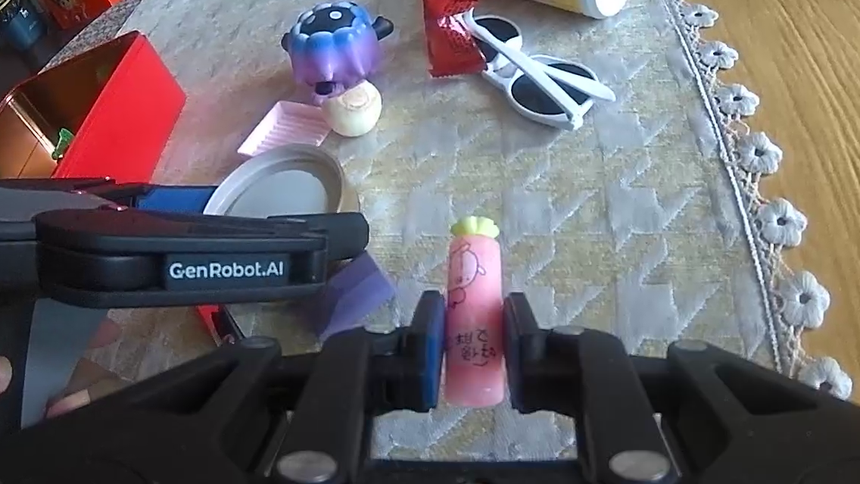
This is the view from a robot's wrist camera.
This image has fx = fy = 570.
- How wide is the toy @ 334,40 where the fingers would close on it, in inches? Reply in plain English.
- The breadth of the toy @ 334,40 is about 2.1 inches.
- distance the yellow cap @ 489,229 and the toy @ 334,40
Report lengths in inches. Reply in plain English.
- The straight-line distance between the yellow cap @ 489,229 and the toy @ 334,40 is 6.8 inches.
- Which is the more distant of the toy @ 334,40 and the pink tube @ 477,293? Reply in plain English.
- Looking at the toy @ 334,40 and the pink tube @ 477,293, the one further back is the toy.
